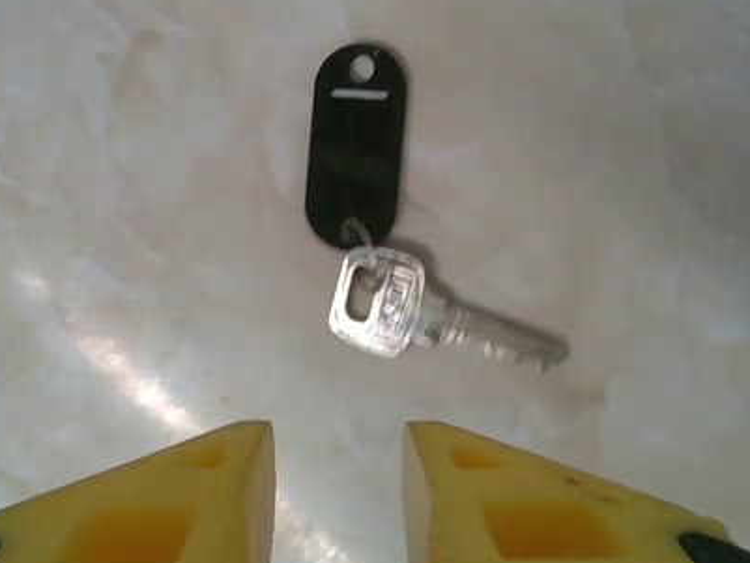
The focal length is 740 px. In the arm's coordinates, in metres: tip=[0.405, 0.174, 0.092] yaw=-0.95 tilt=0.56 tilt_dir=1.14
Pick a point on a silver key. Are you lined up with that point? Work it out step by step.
Silver key: pixel (444, 317)
Where the gripper would land: (439, 344)
Error right in the image: about 0.001 m
Error up in the image: about 0.007 m
Image right, in the arm's axes = (cos(yaw), sin(yaw)) = (cos(-0.95), sin(-0.95)) = (0.582, -0.813)
Image up, in the arm's axes = (-sin(yaw), cos(yaw)) = (0.813, 0.582)
Move = error right * image right + error up * image up = 0.001 * (0.582, -0.813) + 0.007 * (0.813, 0.582) = (0.006, 0.003) m
Goal = tip + move = (0.405, 0.174) + (0.006, 0.003) = (0.411, 0.177) m
Distance to move = sqrt(0.006^2 + 0.003^2) = 0.007 m
Lined up (within 0.02 m)? 0.007 < 0.02, so yes
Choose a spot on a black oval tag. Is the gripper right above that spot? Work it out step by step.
Black oval tag: pixel (356, 163)
Where the gripper would land: (439, 344)
Error right in the image: about -0.019 m
Error up in the image: about 0.042 m
Image right, in the arm's axes = (cos(yaw), sin(yaw)) = (cos(-0.95), sin(-0.95)) = (0.582, -0.813)
Image up, in the arm's axes = (-sin(yaw), cos(yaw)) = (0.813, 0.582)
Move = error right * image right + error up * image up = -0.019 * (0.582, -0.813) + 0.042 * (0.813, 0.582) = (0.023, 0.040) m
Goal = tip + move = (0.405, 0.174) + (0.023, 0.040) = (0.428, 0.214) m
Distance to move = sqrt(0.023^2 + 0.040^2) = 0.046 m
Lined up (within 0.02 m)? 0.046 >= 0.02, so no
